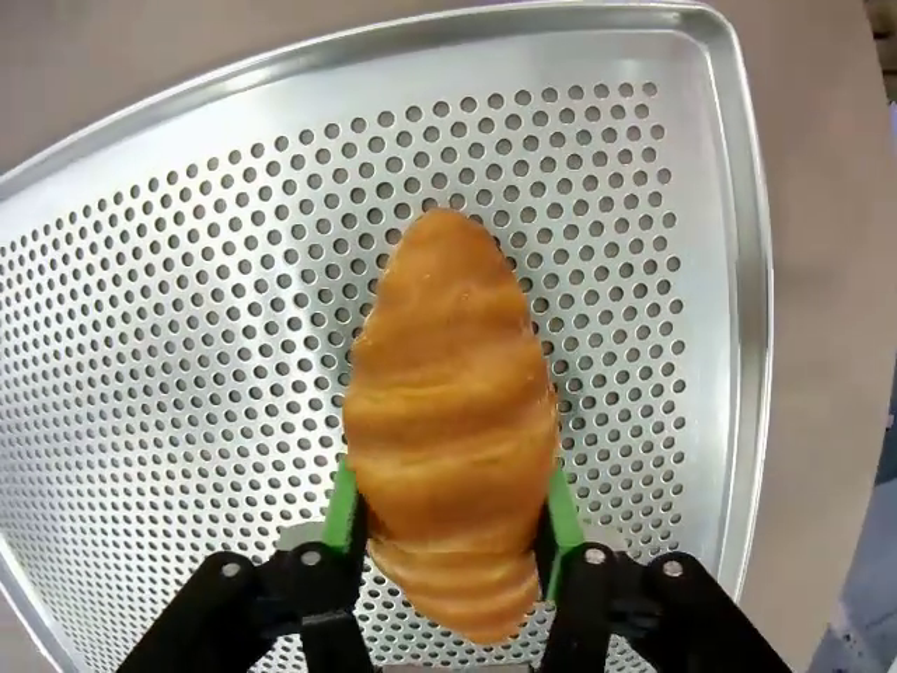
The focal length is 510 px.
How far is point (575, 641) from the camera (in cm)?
7.4
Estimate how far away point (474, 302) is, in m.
0.119
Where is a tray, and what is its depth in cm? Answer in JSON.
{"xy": [194, 248], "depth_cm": 14.9}
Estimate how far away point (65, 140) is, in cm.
13.0
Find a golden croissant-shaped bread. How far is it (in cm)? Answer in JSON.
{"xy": [450, 414], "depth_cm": 11.5}
